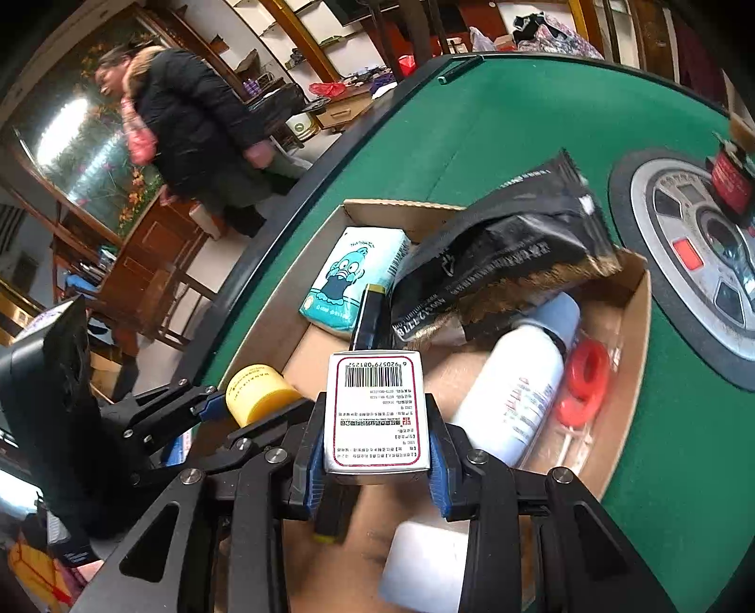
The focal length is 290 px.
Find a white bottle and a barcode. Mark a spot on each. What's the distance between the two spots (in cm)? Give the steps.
White bottle: pixel (514, 390), depth ≈ 9.4 cm
Barcode: pixel (373, 376), depth ≈ 9.8 cm
Gap across the image ≈ 5.1 cm
Depth gap = 9.8 − 9.4 = 0.4 cm
Distance = √(gap across the image² + depth gap²) = √(5.1² + 0.4²) = 5.1 cm
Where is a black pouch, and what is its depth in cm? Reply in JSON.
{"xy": [499, 263], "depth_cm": 9.4}
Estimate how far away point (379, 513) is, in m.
0.12
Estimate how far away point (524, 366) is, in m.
0.10
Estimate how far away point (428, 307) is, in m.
0.13
